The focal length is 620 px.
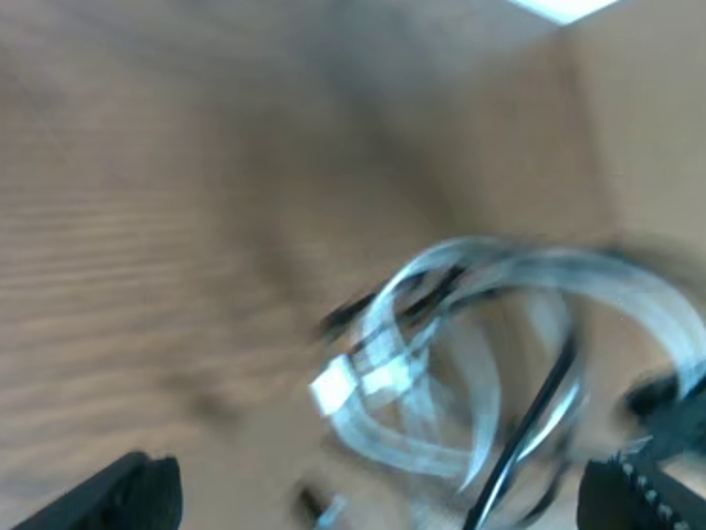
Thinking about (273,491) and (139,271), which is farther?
(273,491)

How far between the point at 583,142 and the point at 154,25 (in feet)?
2.212

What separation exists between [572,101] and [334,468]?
2.224ft

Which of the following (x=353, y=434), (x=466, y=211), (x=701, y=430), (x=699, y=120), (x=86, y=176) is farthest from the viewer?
(x=699, y=120)

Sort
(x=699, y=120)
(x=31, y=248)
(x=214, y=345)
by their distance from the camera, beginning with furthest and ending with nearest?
1. (x=699, y=120)
2. (x=214, y=345)
3. (x=31, y=248)

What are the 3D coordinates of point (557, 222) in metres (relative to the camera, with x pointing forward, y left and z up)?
(0.735, -0.249, 0.052)

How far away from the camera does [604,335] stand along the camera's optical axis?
2.554 ft

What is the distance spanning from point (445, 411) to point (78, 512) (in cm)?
43.3

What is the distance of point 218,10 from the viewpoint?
15.43 inches

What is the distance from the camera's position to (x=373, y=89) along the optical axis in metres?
0.504

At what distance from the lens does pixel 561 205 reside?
756 mm

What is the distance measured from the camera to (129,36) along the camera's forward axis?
341mm

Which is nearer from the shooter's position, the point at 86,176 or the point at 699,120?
the point at 86,176

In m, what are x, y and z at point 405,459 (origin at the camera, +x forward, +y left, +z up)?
(0.441, -0.039, -0.140)

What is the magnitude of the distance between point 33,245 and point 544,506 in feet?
1.644

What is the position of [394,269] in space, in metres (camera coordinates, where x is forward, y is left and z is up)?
(0.477, -0.033, -0.004)

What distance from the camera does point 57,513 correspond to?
75 millimetres

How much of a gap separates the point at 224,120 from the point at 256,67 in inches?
2.11

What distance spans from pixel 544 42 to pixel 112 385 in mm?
737

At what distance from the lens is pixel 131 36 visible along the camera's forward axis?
0.341 metres

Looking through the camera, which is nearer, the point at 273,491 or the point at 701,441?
the point at 701,441

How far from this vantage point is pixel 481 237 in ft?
1.938

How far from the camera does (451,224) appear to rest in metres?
0.553
